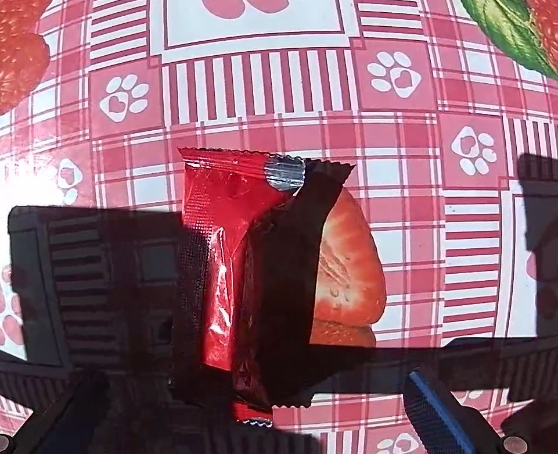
Who's farther from the camera here, the surface at (27,390) or the surface at (235,13)?
=> the surface at (27,390)
Find the depth of the surface at (436,133).
=> 0.136 metres
The surface at (395,313) — depth?
=> 0.144 metres
what depth is the surface at (531,253) at
=> 0.140 metres
Tell me the distance from the viewpoint to the surface at (187,65).
=> 0.137 metres
Guess how far the surface at (261,53) is from the lens.
=> 0.136 metres
